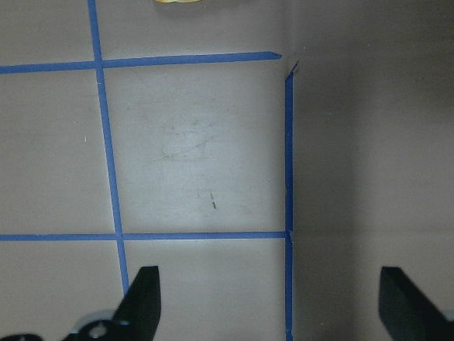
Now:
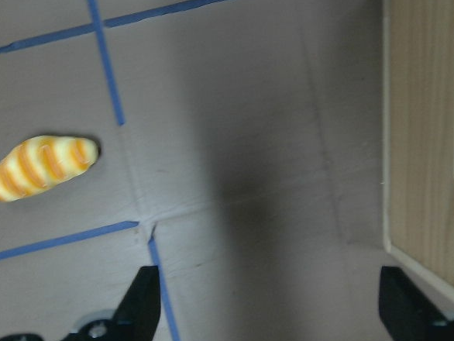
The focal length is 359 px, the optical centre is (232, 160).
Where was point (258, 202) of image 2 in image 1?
[408, 58]
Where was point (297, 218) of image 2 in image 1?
[443, 84]
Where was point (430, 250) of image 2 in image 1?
out of view
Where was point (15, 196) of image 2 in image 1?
out of view
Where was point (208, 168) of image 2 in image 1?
[367, 10]
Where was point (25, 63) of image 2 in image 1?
out of view
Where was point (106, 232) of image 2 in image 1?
[246, 59]
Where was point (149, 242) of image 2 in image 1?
[287, 80]
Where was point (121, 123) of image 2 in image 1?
out of view
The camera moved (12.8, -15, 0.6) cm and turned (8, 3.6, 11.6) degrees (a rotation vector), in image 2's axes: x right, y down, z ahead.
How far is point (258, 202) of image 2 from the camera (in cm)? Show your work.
Same point in image 1: (408, 58)
Lens distortion: small
Corrected for the turn = (408, 58) rotated by (-8, -3.6, -11.6) degrees = (358, 83)
Shift in y = 83 − 202 = -119 px
Pixels from centre = 83 − 160 = -77 px
Depth = (focal length × move down − pixels from centre × move ahead) / shift = (359 × (-15) − (-77) × 0.6) / (-119) = (-5385 − (-46.2)) / (-119) = -5338.8 / (-119) = 44.9 cm
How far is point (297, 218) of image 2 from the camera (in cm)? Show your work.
Same point in image 1: (443, 84)
Lens distortion: small
Corrected for the turn = (443, 84) rotated by (-8, -3.6, -11.6) degrees = (395, 100)
Shift in y = 100 − 218 = -118 px
Pixels from centre = 100 − 160 = -60 px
Depth = (focal length × move down − pixels from centre × move ahead) / shift = (359 × (-15) − (-60) × 0.6) / (-118) = (-5385 − (-36)) / (-118) = -5349 / (-118) = 45.3 cm
